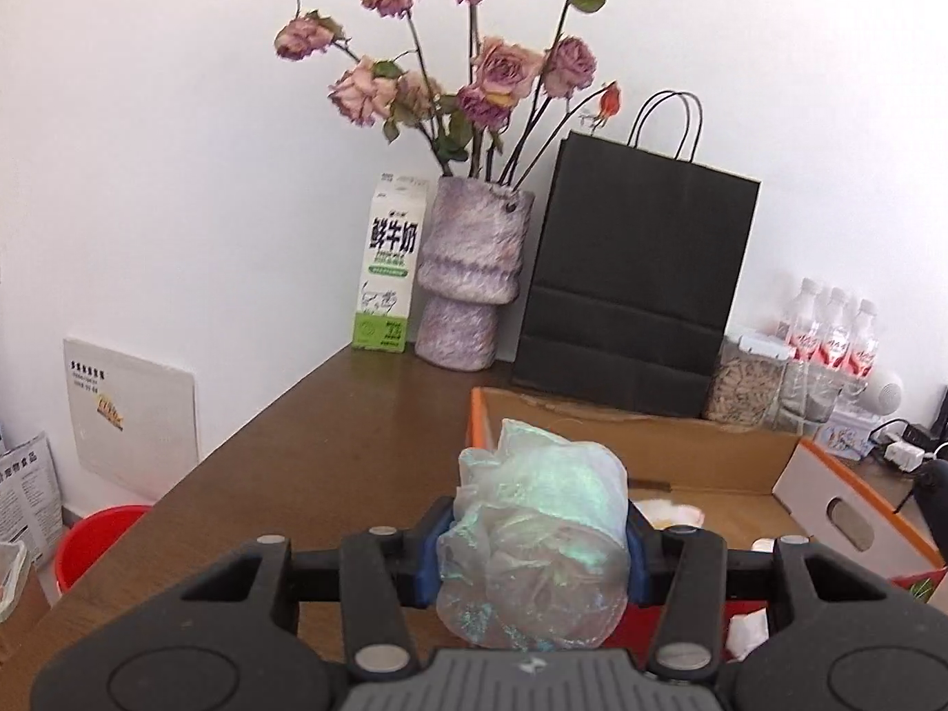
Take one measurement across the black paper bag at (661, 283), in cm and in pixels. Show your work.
Physical size ≈ 25.3 cm
Edges: (536, 257), (732, 299)
Size in pixels = √((732 - 536)² + (299 - 257)²) = 200 px
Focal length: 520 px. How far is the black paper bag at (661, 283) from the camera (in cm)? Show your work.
Depth = focal length · physical size / size in pixels = 520 · 25.3 / 200 = 65.8 cm
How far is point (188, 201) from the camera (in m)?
0.699
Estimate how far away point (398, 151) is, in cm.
67.9
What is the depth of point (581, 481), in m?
0.131
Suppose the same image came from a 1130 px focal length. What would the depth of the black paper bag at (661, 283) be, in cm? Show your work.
Depth = focal length · physical size / size in pixels = 1130 · 25.3 / 200 = 142.9 cm
